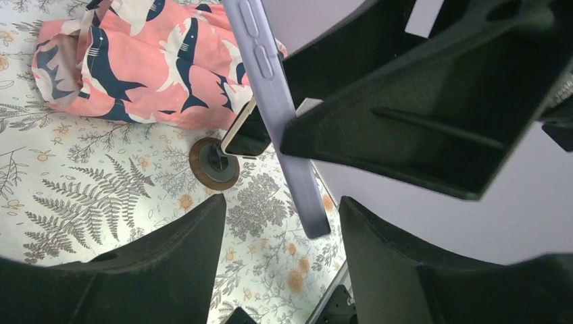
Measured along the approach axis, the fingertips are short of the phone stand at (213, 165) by 22.3 cm.
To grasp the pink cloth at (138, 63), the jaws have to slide left.
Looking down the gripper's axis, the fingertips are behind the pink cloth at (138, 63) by 28.1 cm.
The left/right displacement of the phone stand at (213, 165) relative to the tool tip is 11.9 cm to the left.
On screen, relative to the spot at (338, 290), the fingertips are higher.
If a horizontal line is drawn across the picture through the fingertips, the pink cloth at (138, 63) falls above it.
